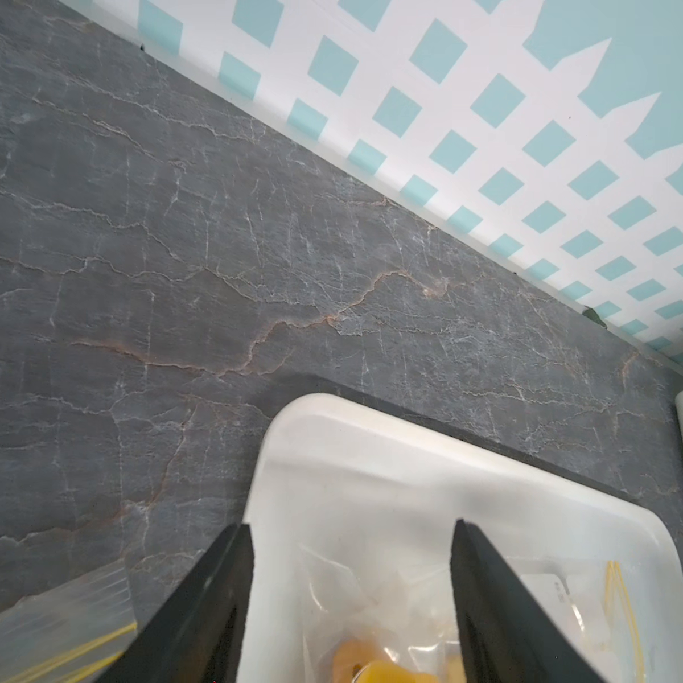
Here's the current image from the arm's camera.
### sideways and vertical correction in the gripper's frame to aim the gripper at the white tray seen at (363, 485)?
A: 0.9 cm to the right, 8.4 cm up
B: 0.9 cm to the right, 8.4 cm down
B

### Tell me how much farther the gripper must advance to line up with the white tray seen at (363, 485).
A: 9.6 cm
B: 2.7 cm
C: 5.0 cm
A

